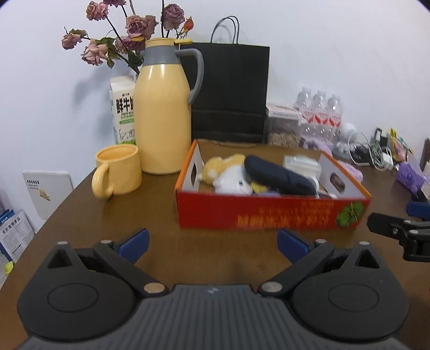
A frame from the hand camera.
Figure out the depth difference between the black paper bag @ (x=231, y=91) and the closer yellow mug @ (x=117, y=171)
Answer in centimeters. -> about 16.8 cm
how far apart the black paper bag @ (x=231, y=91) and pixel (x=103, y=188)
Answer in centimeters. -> about 41.2 cm
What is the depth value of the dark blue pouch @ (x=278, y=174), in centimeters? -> about 32.0 cm
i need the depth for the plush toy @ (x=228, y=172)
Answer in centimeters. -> about 34.4 cm
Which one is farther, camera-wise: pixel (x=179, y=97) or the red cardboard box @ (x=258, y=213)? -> pixel (x=179, y=97)
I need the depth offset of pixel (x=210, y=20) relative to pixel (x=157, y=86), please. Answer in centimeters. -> about 12.7 cm
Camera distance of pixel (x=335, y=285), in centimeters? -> about 5.3 cm
